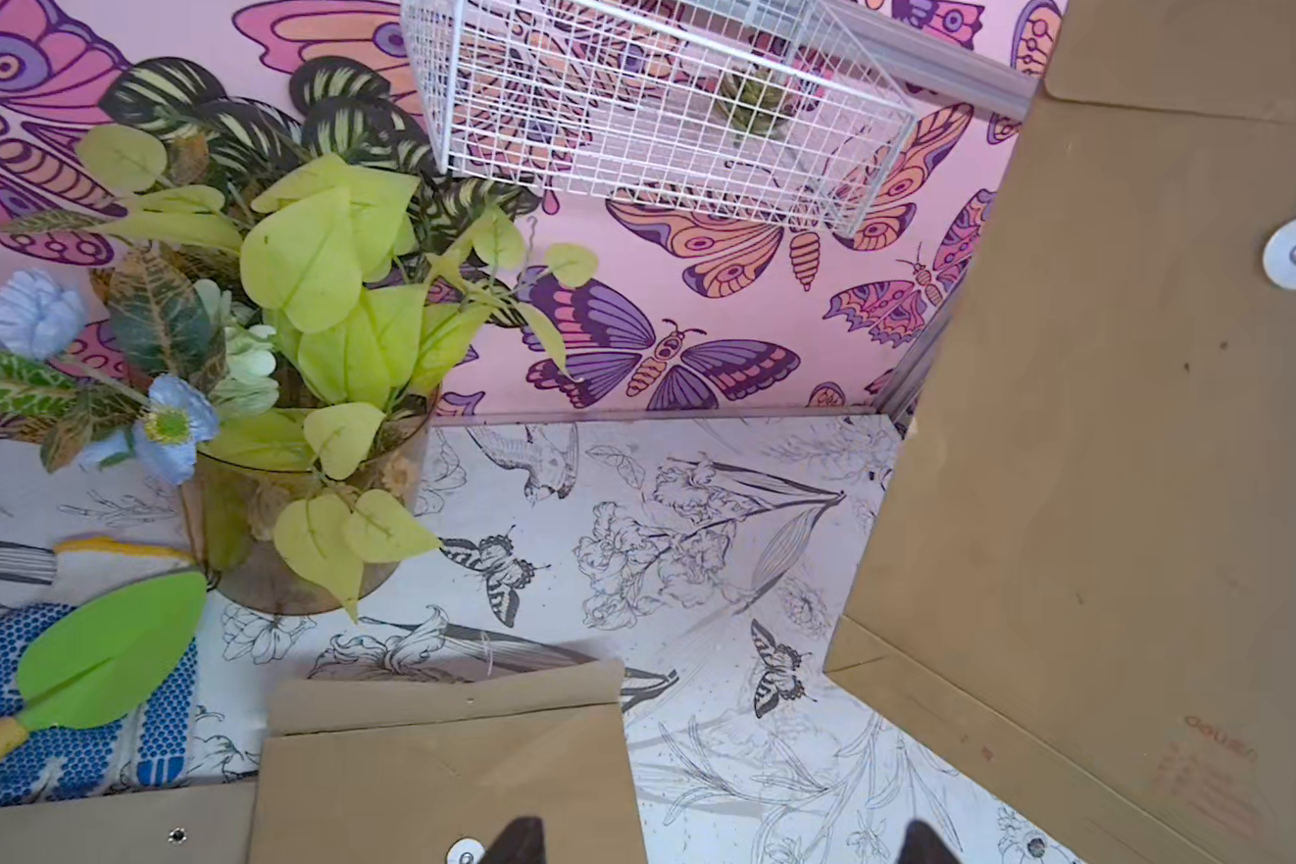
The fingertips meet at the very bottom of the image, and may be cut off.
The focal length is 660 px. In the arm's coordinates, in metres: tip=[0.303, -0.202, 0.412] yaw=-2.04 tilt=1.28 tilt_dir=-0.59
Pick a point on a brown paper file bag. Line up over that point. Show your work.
Brown paper file bag: at (399, 767)
Going straight down, the gripper lands: below the picture
Error right in the picture ≈ -0.072 m
Error up in the picture ≈ 0.155 m
Picture right, in the arm's axes = (cos(yaw), sin(yaw)) = (cos(-2.04), sin(-2.04)) = (-0.452, -0.892)
Picture up, in the arm's axes = (-sin(yaw), cos(yaw)) = (0.892, -0.452)
Move = error right × picture right + error up × picture up = -0.072 × (-0.452, -0.892) + 0.155 × (0.892, -0.452) = (0.171, -0.006) m
Target = tip + move = (0.303, -0.202) + (0.171, -0.006) = (0.474, -0.208) m
Length of the move = √(0.171² + (-0.006)²) = 0.171 m
Lined up before the move (within 0.02 m)? 0.171 ≥ 0.02, so no
